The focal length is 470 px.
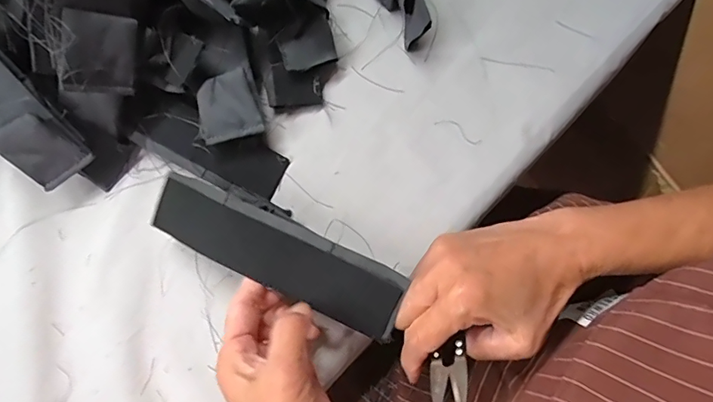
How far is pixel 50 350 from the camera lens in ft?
1.141

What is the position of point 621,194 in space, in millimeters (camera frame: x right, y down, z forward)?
(369, -9, 651)

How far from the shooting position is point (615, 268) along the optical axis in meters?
0.287

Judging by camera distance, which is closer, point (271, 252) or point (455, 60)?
point (271, 252)

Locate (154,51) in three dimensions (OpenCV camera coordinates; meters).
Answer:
(-0.149, -0.110, 0.345)

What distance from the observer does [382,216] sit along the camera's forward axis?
36.7 cm

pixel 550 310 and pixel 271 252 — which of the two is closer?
pixel 550 310

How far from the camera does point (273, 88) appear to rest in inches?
14.67

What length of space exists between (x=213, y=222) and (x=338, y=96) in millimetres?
146

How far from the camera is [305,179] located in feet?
1.227

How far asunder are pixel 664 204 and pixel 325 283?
220 mm

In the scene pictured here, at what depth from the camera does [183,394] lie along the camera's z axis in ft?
1.117

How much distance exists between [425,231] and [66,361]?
11.25 inches

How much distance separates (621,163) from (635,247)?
383mm

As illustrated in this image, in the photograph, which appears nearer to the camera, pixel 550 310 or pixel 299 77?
pixel 550 310

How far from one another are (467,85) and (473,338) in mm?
205

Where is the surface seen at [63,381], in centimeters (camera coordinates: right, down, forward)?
(-21.7, 13.3, 34.5)

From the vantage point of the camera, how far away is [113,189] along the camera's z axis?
14.67 inches

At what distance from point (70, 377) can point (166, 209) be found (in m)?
0.145

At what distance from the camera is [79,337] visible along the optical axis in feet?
1.144

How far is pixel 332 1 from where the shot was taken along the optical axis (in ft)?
1.327

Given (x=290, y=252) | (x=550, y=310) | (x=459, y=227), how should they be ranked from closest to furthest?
(x=550, y=310) → (x=290, y=252) → (x=459, y=227)

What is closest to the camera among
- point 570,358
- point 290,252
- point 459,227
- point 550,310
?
point 570,358
